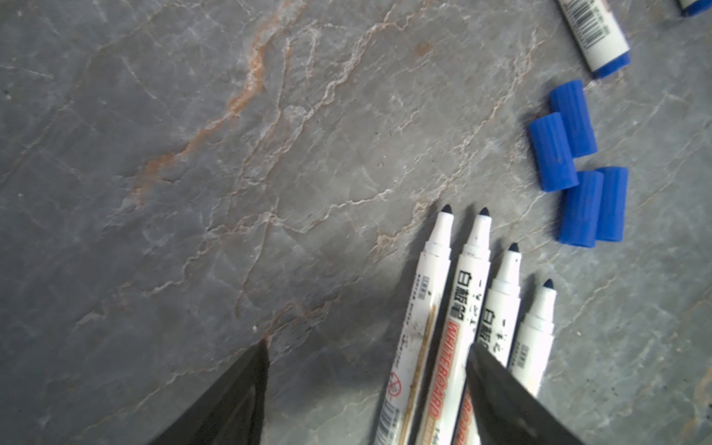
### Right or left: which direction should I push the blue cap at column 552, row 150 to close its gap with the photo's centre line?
left

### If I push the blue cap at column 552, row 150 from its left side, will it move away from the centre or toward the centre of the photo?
away from the centre

